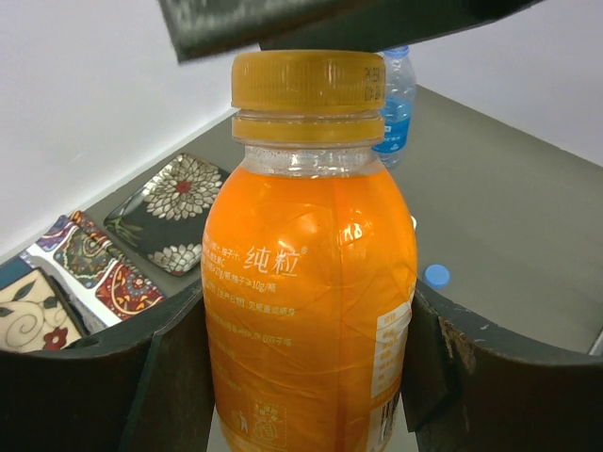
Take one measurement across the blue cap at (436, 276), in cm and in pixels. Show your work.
Physical span ≈ 3.5 cm
Edge pixels: (424, 276), (449, 276)
Span in pixels = 449 − 424 = 25 px
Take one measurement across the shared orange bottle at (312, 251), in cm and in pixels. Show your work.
Physical span ≈ 5.6 cm
Edge pixels: (203, 251), (415, 251)
Span in pixels = 415 − 203 = 212 px
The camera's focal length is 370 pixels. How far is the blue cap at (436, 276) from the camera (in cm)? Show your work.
Distance = focal length × physical span / span in pixels = 370 × 3.5 / 25 = 51.8 cm
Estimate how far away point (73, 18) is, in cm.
50.9
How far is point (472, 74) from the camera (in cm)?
70.0
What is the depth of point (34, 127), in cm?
54.7
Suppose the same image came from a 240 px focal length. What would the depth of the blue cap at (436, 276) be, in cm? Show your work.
Distance = focal length × physical span / span in pixels = 240 × 3.5 / 25 = 33.6 cm
